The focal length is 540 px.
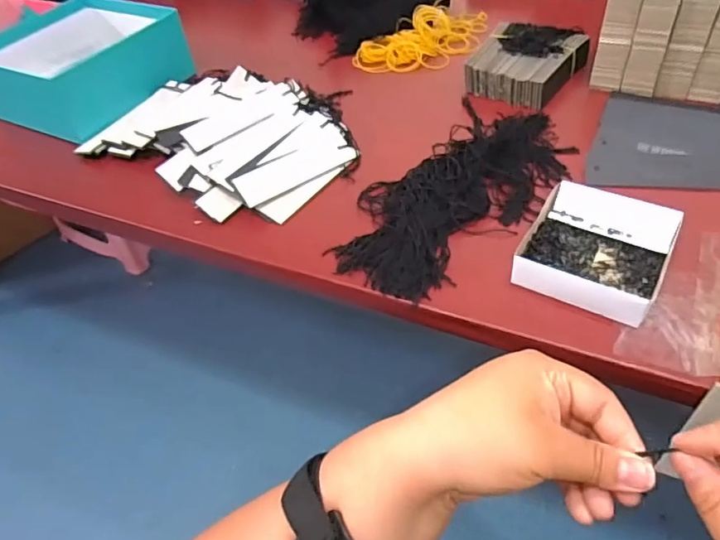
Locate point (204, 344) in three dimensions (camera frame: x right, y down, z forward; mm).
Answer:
(-416, 198, 1430)

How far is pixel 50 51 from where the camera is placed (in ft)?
2.367

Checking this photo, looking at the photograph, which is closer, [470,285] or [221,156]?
[470,285]

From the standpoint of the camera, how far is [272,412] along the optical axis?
4.549 ft

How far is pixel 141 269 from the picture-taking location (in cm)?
146.9

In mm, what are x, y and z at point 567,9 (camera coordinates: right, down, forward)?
(306, -383, 787)

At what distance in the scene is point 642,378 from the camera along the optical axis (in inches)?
14.10

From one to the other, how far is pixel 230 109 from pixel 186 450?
3.305 ft

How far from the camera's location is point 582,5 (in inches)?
30.62

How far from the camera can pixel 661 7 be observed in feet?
1.713

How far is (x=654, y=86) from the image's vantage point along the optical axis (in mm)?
571

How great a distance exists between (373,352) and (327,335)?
0.431 feet

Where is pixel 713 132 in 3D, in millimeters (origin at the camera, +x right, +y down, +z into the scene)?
(325, -127, 492)

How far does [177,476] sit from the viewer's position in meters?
1.270

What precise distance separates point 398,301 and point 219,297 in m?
1.134

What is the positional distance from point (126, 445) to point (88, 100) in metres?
0.934

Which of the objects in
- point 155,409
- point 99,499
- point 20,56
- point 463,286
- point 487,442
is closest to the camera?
point 487,442

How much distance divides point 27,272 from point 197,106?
3.836 ft

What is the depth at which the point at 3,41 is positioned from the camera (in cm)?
67.7

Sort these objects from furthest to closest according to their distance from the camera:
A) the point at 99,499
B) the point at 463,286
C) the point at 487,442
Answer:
the point at 99,499, the point at 463,286, the point at 487,442

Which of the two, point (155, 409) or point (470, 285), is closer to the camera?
point (470, 285)

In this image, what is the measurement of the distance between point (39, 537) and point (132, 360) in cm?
43.3

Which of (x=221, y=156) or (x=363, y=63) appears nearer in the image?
(x=221, y=156)
